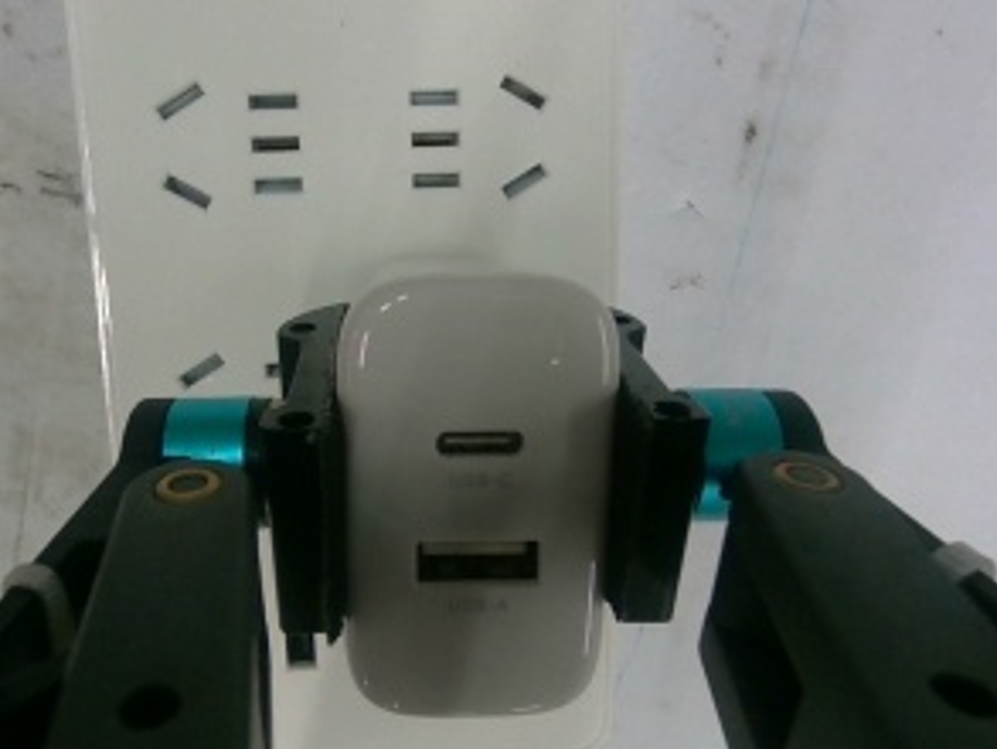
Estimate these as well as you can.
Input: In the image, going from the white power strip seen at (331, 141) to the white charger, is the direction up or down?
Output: down
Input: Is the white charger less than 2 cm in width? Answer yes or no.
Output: no
